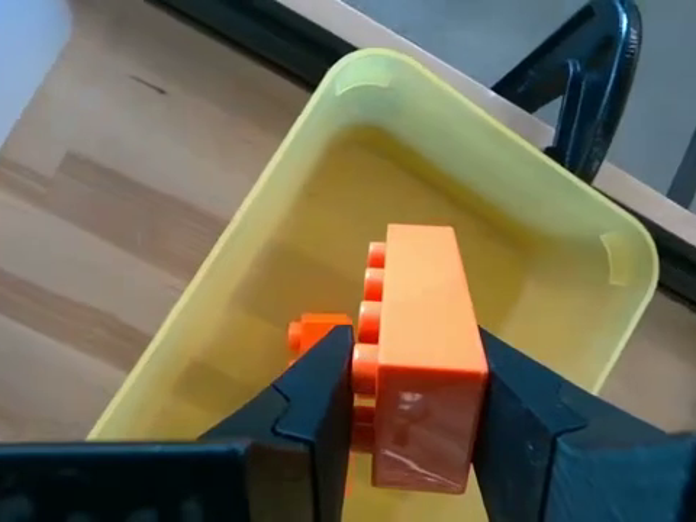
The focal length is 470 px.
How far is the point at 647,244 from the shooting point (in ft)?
0.490

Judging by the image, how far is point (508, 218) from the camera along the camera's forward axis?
0.673ft

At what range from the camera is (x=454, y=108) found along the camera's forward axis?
0.495ft

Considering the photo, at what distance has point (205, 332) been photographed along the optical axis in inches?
7.89

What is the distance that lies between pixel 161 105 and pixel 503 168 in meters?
0.143

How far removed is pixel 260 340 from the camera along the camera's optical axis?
20.2cm

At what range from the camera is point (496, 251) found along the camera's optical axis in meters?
0.214

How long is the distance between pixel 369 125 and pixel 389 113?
1.6 centimetres

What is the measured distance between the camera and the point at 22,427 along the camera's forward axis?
0.625 feet

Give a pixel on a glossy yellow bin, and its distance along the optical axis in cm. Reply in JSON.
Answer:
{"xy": [570, 234], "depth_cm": 18.0}

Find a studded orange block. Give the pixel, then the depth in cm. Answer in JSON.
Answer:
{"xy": [421, 348], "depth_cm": 8.3}

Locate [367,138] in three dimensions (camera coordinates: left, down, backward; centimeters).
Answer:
(-0.9, -5.3, -20.3)

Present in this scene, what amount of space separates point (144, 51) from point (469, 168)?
14.5 centimetres

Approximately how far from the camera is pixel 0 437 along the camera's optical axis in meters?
0.189

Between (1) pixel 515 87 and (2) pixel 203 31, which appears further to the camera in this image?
(1) pixel 515 87

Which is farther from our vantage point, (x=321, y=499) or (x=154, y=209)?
(x=154, y=209)

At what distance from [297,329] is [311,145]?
76 millimetres

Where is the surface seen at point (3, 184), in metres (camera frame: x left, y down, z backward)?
(0.139, -0.031, -0.192)

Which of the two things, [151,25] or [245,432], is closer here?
[245,432]
